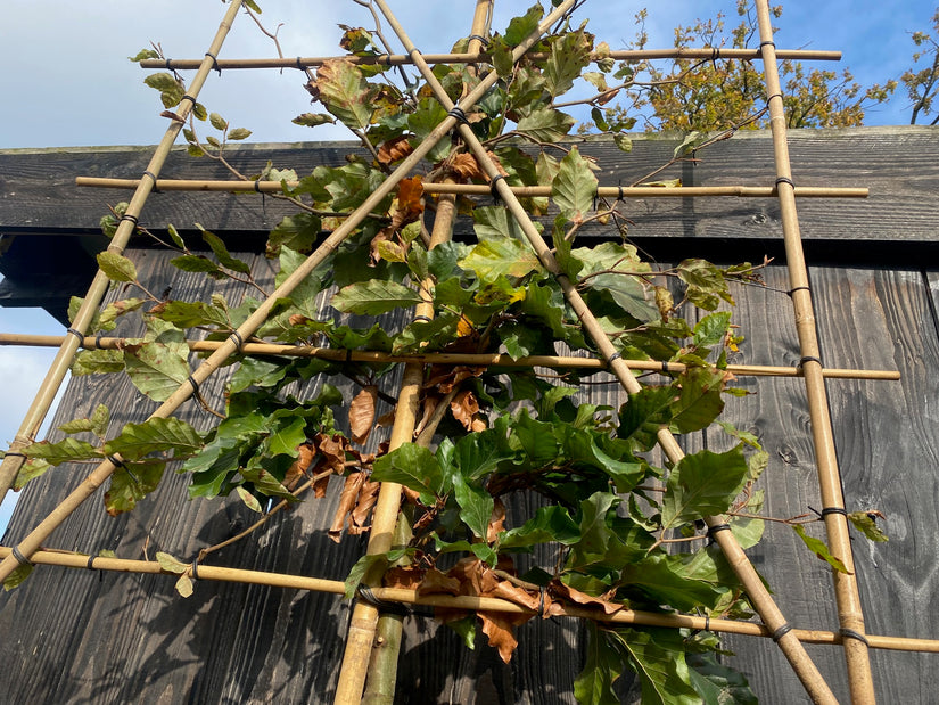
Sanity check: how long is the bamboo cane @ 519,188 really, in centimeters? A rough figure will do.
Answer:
75
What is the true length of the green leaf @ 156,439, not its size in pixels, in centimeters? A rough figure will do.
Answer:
8
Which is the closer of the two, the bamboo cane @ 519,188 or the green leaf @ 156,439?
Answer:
green leaf
